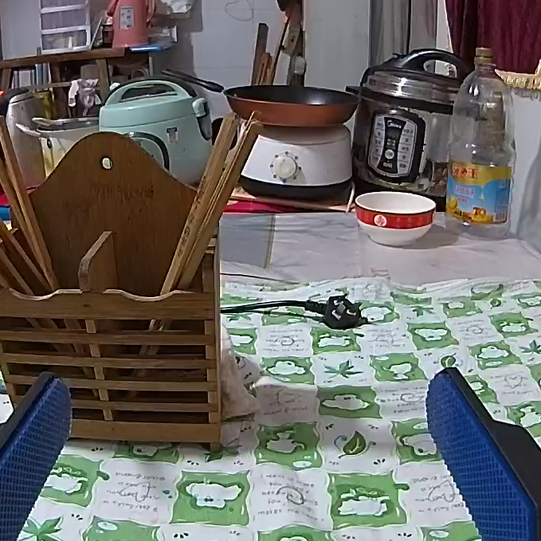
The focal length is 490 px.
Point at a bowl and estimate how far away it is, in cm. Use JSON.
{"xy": [392, 220], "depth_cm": 65.8}
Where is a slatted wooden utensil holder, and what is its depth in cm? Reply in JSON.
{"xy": [135, 360], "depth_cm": 28.0}
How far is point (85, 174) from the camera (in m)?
0.303
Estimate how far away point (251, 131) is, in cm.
23.9
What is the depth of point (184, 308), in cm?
26.9
